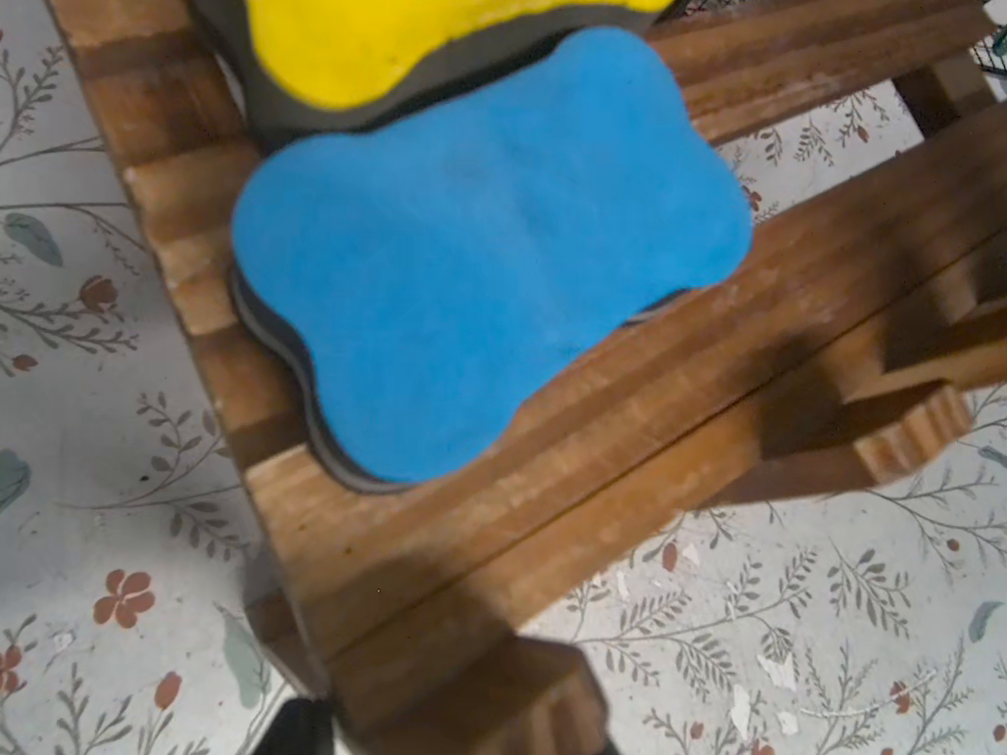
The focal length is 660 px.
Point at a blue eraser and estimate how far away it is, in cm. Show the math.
Location: (448, 245)
Edges: (415, 114), (558, 372)
Size in the image = √((558 − 415)² + (372 − 114)²) = 295 px
Real size ≈ 3.6 cm
Distance = focal length × real size ÷ size in the image = 660 × 3.6 ÷ 295 = 8.1 cm
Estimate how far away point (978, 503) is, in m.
0.335
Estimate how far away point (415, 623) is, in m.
0.080
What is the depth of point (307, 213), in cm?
7.8
